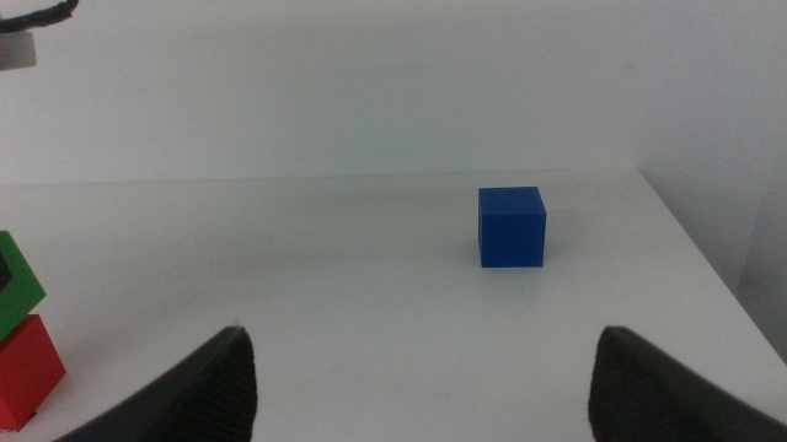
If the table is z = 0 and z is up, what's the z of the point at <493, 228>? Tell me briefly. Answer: The point at <493, 228> is 40 millimetres above the table.
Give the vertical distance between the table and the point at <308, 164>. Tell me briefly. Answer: Measured up from the table, the point at <308, 164> is at 19 millimetres.
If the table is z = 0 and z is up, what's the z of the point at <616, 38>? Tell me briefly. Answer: The point at <616, 38> is 141 millimetres above the table.
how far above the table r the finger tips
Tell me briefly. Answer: The tool tip's height over the table is 168 millimetres.
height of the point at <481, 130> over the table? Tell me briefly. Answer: Relative to the table, the height of the point at <481, 130> is 52 millimetres.
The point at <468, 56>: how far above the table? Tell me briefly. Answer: Relative to the table, the height of the point at <468, 56> is 131 millimetres.
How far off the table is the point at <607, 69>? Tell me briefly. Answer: The point at <607, 69> is 112 millimetres above the table.
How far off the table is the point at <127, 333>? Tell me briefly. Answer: Measured up from the table, the point at <127, 333> is at 0 millimetres.
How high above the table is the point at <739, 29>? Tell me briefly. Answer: Measured up from the table, the point at <739, 29> is at 145 millimetres.
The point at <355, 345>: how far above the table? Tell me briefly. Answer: Measured up from the table, the point at <355, 345> is at 0 millimetres.
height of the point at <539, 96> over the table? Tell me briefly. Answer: Relative to the table, the height of the point at <539, 96> is 86 millimetres.
